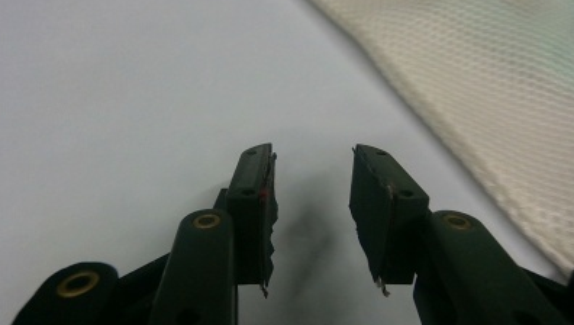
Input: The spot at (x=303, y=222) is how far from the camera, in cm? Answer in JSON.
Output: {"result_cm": 12.4}
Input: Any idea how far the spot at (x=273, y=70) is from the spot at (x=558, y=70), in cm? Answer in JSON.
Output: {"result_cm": 13.8}
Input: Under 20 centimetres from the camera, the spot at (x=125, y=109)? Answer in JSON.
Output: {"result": true}
